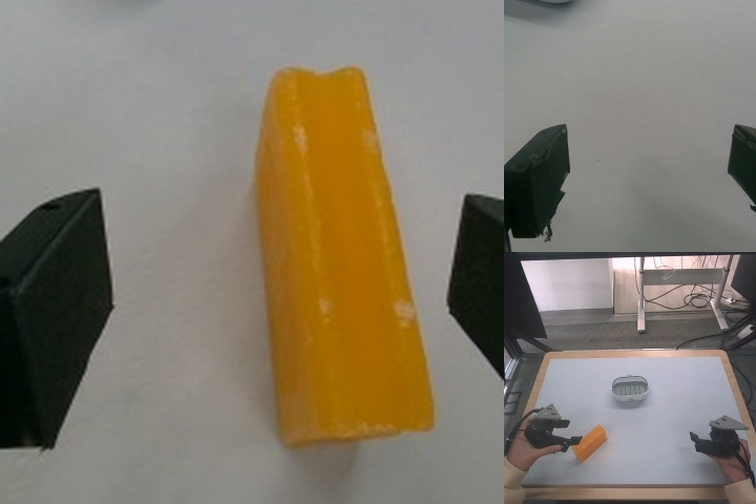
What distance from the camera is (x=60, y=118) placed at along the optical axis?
22.3 cm

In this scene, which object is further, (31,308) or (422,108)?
(422,108)

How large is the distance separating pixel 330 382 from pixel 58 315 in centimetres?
6.9

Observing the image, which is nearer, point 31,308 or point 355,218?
point 31,308

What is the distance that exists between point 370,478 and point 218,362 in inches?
2.53

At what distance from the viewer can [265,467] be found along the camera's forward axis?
0.594ft

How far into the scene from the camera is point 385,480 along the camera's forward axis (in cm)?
18.4

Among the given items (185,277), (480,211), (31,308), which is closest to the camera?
(31,308)

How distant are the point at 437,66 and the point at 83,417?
0.22 m

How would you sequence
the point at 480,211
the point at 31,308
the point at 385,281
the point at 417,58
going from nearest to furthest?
the point at 31,308 < the point at 480,211 < the point at 385,281 < the point at 417,58

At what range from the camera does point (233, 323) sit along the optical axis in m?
0.20

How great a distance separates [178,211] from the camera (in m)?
0.21

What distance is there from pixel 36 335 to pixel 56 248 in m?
0.01

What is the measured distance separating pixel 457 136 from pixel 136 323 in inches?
6.42

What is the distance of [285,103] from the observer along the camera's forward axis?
0.16 metres

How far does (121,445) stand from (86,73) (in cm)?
15.5

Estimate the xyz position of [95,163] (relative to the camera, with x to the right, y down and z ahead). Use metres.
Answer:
(-0.063, -0.036, 0.217)

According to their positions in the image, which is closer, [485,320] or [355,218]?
[485,320]

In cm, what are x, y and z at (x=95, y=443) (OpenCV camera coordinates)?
(-5.1, 6.3, 17.7)

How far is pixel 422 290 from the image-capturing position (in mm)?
213

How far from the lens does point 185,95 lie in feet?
0.77

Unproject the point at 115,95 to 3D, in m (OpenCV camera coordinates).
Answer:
(-0.059, -0.067, 0.231)

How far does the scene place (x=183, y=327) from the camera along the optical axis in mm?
196
